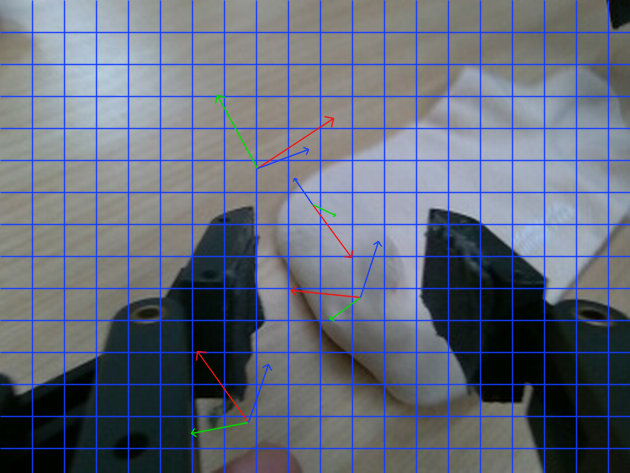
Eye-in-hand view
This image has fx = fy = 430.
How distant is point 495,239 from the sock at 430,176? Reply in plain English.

~7.9 cm

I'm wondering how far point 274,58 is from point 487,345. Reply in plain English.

Just about 16.5 cm.

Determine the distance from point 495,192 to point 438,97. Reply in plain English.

Approximately 5.9 cm.

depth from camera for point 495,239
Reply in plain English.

8.8 cm or so.

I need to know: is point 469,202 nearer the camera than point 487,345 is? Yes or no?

No.

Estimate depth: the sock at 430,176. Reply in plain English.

It's about 16.4 cm away.

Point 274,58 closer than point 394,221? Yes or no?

No.

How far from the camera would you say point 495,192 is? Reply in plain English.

16.4 cm or so.

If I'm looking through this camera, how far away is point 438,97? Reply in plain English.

Point 438,97 sits about 19.7 cm away.

